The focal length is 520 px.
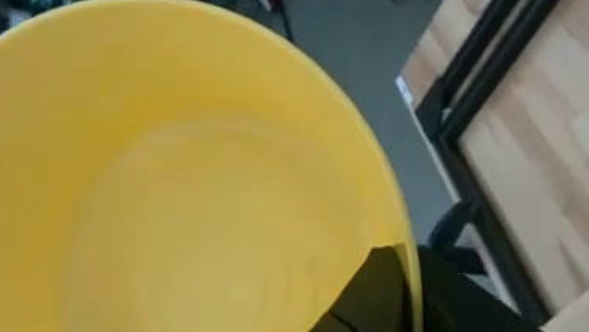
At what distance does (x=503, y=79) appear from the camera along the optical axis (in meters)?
0.556

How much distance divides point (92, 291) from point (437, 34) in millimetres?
644

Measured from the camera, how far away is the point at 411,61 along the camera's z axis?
2.479ft

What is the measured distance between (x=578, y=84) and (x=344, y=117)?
443mm

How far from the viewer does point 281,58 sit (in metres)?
0.108

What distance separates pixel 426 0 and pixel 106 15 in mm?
2242

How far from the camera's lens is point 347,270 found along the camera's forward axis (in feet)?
0.425

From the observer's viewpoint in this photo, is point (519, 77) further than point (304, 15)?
No

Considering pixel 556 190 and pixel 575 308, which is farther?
pixel 556 190

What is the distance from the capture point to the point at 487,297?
0.250 ft

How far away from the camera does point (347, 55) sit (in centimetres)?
281.4

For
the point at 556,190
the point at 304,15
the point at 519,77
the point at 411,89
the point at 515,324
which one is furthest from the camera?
the point at 304,15

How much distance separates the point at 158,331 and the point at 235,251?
0.032 metres

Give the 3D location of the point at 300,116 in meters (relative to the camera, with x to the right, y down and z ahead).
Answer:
(0.002, -0.012, 0.123)

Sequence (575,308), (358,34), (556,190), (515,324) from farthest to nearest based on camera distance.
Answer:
(358,34) → (556,190) → (575,308) → (515,324)

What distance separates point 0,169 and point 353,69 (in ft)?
8.688

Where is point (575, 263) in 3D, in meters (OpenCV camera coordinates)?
(0.242, 0.084, 0.420)

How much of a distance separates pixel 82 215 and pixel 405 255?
101 mm

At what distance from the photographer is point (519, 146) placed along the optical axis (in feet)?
1.679

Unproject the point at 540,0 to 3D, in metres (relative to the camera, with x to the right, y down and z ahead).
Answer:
(0.251, -0.170, 0.509)

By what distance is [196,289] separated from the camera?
145 millimetres

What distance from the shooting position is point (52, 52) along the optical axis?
0.128 m

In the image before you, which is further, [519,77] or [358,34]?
[358,34]
